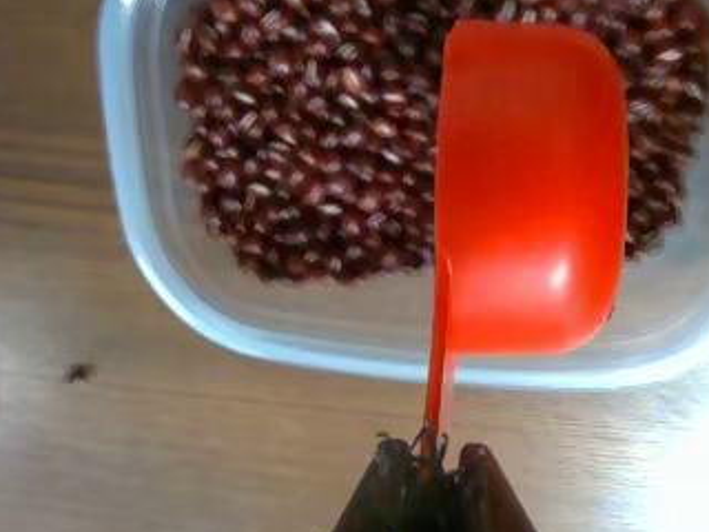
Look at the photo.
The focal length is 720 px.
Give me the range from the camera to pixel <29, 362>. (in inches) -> 12.4
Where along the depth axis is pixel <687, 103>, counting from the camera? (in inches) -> 6.8
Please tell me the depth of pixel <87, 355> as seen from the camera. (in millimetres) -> 307
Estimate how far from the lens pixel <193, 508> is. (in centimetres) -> 32.6
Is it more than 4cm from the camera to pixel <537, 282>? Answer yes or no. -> yes
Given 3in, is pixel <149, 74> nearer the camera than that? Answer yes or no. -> no
